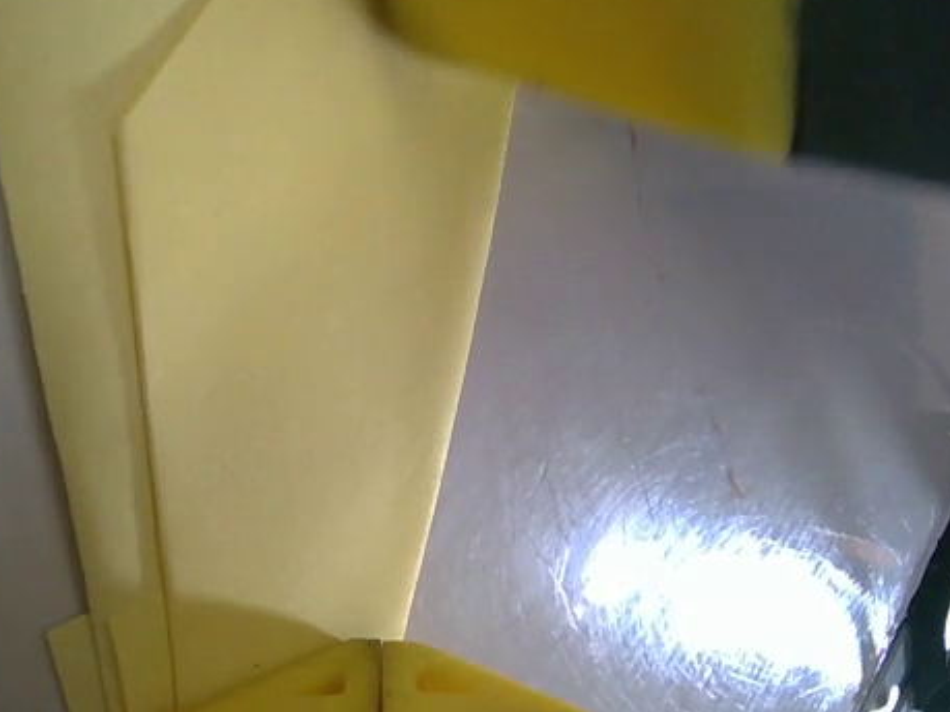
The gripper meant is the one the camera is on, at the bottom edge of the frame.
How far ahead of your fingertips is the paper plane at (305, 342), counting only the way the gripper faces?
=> 6 mm
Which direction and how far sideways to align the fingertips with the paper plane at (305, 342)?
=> 8 mm to the left
